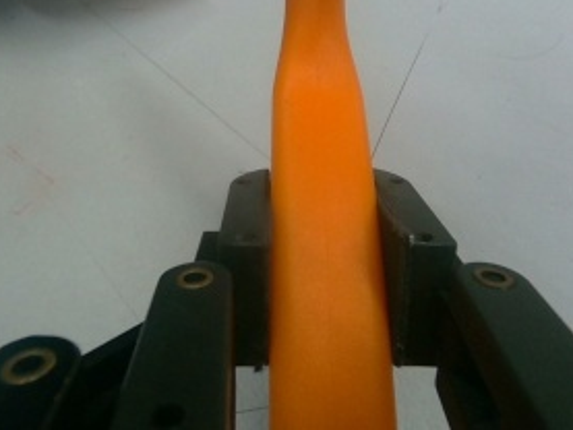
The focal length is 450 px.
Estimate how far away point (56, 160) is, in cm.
23.3
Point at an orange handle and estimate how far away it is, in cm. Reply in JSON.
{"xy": [329, 338], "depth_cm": 7.8}
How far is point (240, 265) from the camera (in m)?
0.077
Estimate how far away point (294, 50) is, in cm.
12.3
